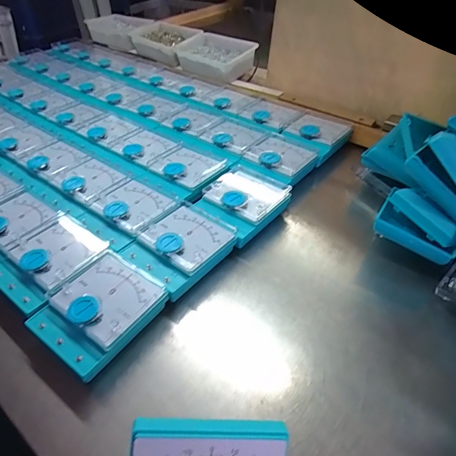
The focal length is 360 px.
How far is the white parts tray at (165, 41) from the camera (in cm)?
93.6
